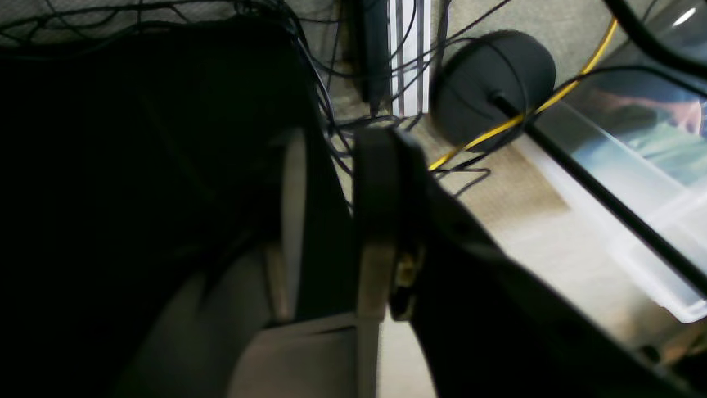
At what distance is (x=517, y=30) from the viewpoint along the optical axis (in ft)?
2.13

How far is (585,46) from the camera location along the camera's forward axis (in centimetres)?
69.0

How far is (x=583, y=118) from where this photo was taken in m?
0.77

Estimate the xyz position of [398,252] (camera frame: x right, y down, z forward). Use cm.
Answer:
(0.9, 1.1, 9.1)

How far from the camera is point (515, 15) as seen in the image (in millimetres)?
635

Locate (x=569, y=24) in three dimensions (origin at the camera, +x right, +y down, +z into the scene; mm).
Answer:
(321, -260, 663)

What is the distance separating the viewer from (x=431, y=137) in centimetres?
71.3

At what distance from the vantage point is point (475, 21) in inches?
24.67

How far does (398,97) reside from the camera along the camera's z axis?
2.096 feet

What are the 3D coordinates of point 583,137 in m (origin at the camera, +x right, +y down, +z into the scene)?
(0.394, -0.107, 0.770)

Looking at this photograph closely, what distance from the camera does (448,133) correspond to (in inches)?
28.26

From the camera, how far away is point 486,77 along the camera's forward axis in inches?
26.71
